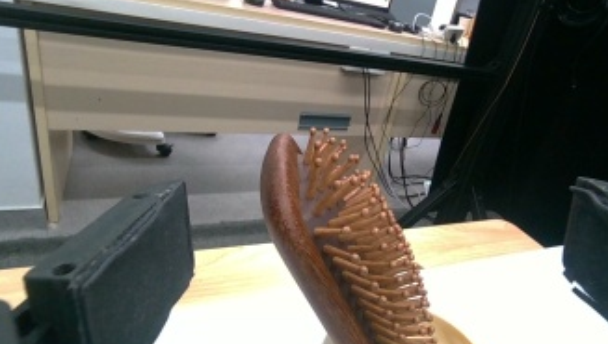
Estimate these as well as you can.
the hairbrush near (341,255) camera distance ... 133 mm
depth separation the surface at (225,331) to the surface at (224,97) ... 1032 mm
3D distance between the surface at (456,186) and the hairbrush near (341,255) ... 1411 mm
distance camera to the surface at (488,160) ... 1388 mm
